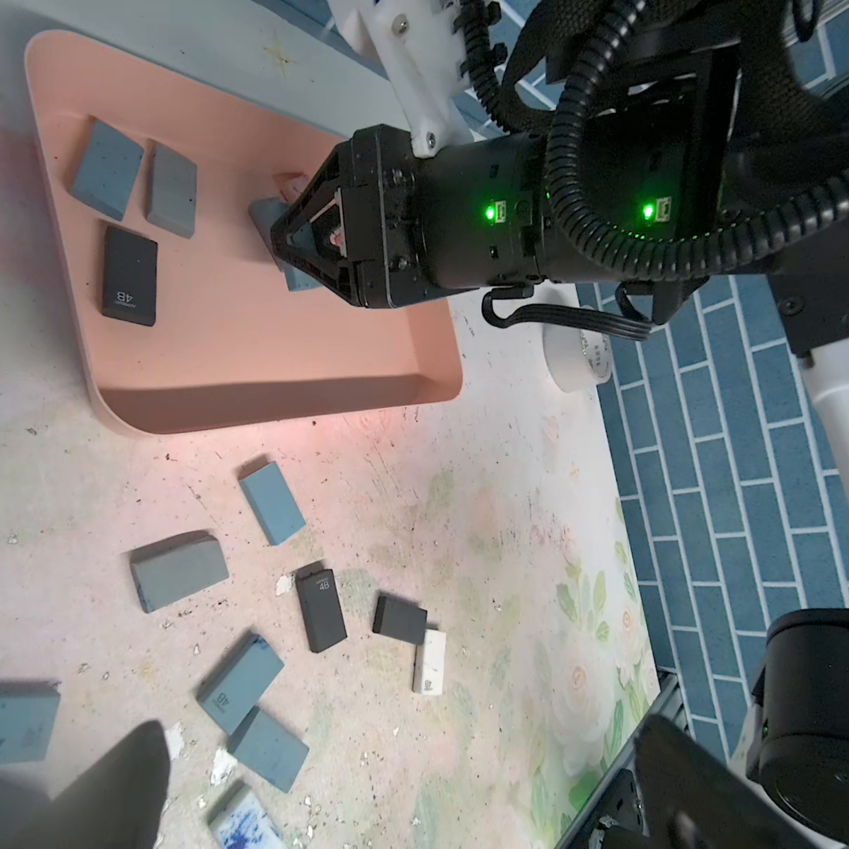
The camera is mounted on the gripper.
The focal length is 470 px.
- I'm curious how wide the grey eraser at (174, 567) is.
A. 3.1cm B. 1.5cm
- A
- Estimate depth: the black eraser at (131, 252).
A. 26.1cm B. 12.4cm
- A
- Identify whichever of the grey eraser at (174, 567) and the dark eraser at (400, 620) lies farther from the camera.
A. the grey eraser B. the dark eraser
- B
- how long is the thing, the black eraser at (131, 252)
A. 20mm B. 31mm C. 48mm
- C
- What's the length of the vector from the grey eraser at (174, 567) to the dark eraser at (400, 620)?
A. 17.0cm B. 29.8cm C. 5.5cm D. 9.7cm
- A
